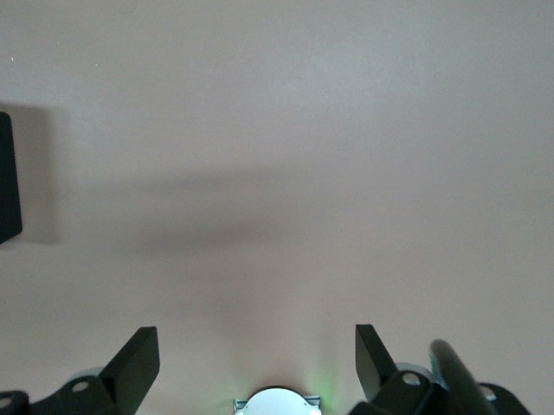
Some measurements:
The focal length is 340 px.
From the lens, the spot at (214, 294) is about 65.5 centimeters away.
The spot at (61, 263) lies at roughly 64.8 centimeters from the camera.
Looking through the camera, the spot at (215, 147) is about 58.5 centimeters away.
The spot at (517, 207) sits 59.6 centimeters from the camera.
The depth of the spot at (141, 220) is 62.2 centimeters.
